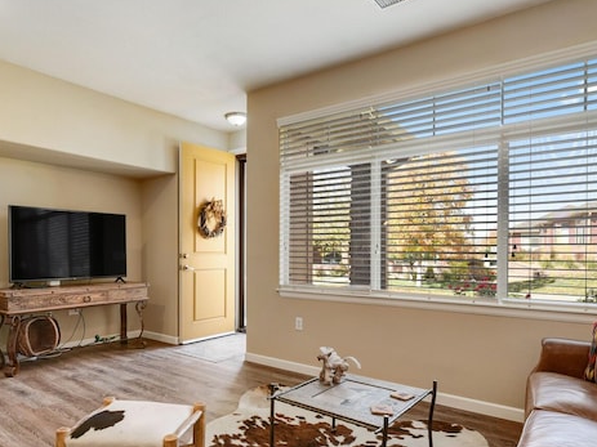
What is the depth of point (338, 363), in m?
2.271
